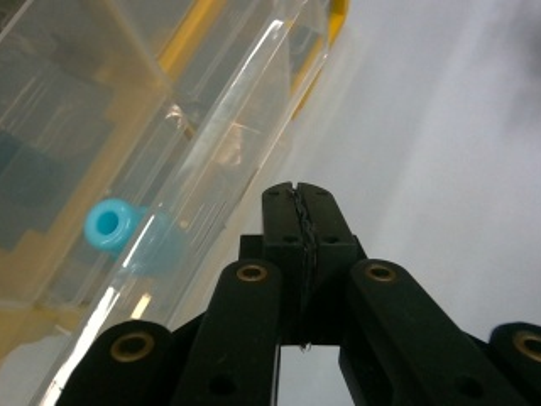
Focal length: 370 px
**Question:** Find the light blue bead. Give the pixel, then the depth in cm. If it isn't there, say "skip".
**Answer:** x=110, y=225, 12.2 centimeters

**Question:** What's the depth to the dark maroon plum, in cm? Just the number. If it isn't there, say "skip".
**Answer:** skip

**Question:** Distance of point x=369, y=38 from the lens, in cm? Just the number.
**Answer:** 42.8

